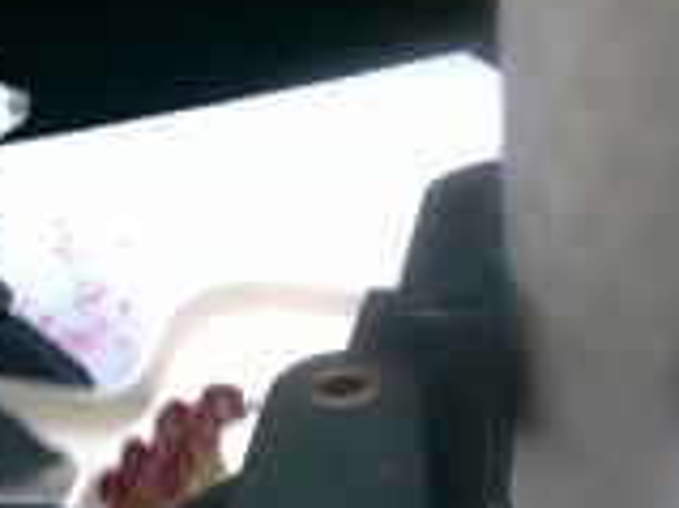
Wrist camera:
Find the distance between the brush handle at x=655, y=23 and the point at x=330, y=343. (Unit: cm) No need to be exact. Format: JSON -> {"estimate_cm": 33}
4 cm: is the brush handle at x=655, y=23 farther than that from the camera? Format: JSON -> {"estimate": true}
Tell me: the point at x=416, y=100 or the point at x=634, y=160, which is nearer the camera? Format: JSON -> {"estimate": "point at x=634, y=160"}
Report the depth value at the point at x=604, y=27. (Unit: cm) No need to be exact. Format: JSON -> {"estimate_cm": 7}
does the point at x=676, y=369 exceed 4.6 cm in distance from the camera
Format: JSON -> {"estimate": true}
